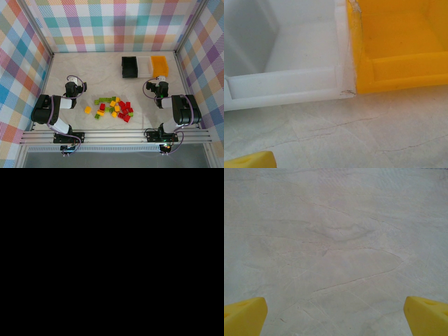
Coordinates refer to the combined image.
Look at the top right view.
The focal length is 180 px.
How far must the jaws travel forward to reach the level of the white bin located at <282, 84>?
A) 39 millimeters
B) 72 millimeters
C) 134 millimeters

B)

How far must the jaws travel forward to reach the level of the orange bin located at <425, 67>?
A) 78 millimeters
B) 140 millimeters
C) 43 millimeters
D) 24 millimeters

A)

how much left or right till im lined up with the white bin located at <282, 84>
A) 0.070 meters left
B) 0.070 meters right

A)

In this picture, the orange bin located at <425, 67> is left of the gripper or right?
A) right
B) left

A)

